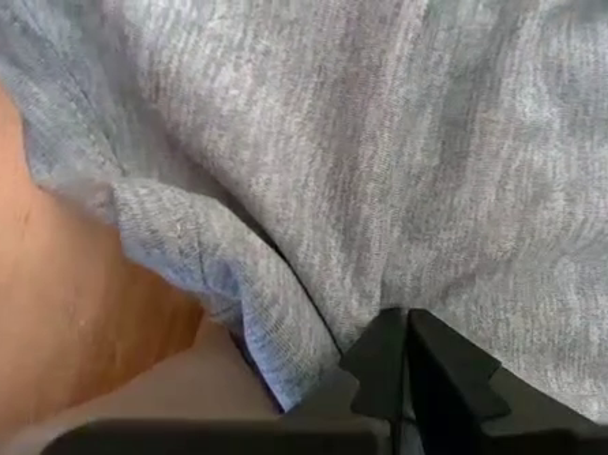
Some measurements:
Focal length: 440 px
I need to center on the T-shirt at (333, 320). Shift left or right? Going by the photo, left.
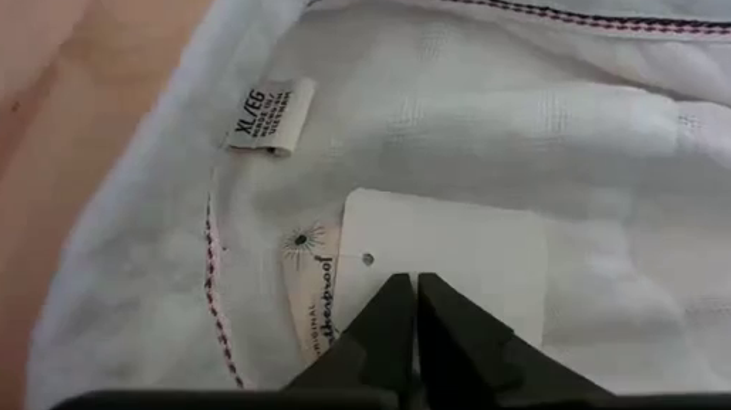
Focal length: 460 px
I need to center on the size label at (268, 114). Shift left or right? Going by the photo, left.
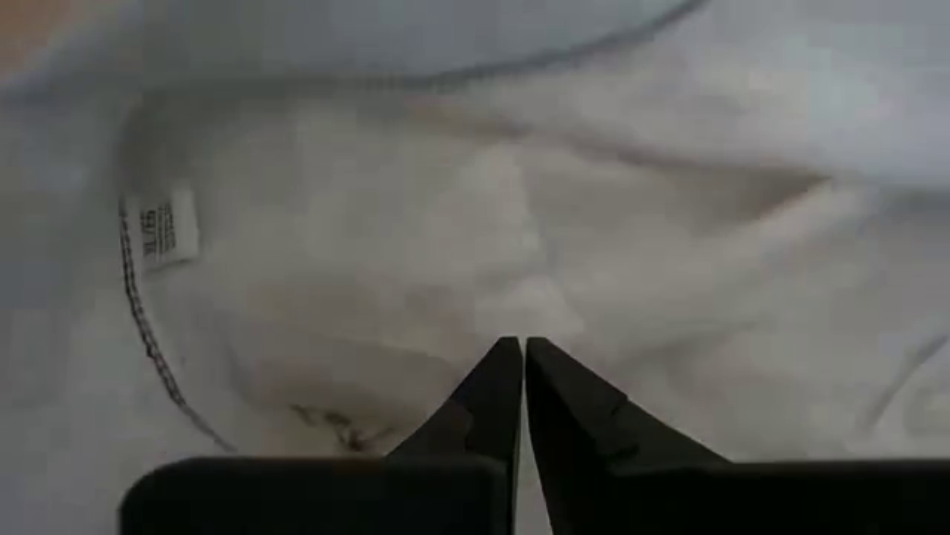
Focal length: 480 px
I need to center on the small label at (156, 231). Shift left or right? Going by the photo, left.
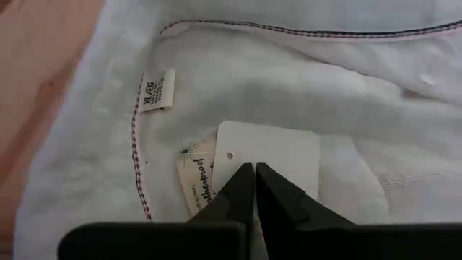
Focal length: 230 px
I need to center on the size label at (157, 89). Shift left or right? Going by the photo, left.
